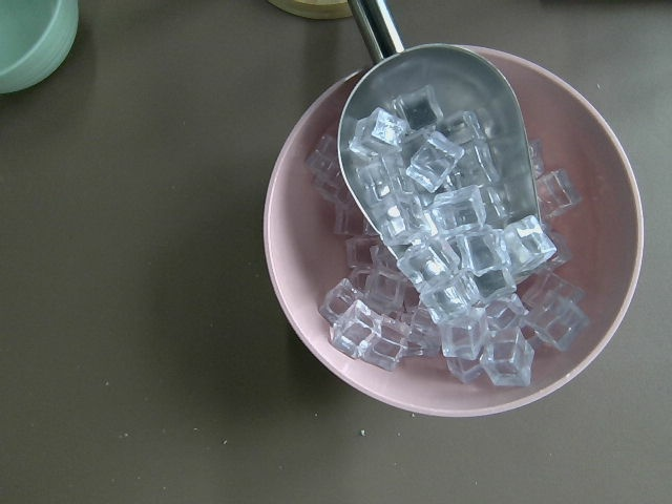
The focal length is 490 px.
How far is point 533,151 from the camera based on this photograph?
302 mm

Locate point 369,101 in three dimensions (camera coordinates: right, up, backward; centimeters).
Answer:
(1.7, 8.0, -26.0)

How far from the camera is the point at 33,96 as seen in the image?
38.4cm

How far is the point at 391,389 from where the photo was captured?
0.878 feet

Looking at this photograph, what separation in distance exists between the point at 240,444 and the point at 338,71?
284 millimetres

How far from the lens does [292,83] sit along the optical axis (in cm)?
37.2

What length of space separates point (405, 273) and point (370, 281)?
0.131 ft

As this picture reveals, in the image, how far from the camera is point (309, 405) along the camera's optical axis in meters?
0.345

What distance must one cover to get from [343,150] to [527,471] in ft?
0.823

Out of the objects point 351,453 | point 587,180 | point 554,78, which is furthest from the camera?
point 351,453

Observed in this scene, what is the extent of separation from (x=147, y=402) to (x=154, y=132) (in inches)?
7.97

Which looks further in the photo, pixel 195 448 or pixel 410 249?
pixel 195 448

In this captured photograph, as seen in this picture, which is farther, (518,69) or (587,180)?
(587,180)

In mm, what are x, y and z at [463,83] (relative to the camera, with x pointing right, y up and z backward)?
(68, 90, -260)

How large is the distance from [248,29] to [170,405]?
29.0cm

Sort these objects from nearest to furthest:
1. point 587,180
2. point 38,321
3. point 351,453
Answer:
point 587,180 → point 351,453 → point 38,321

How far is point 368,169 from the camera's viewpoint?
0.265 metres

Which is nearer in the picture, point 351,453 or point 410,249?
point 410,249

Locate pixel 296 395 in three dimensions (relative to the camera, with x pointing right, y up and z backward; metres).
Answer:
(-0.029, -0.103, -0.346)

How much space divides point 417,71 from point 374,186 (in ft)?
0.210

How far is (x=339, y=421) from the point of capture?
1.124 ft

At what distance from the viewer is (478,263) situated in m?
0.256

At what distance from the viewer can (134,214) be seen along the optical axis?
36.8cm
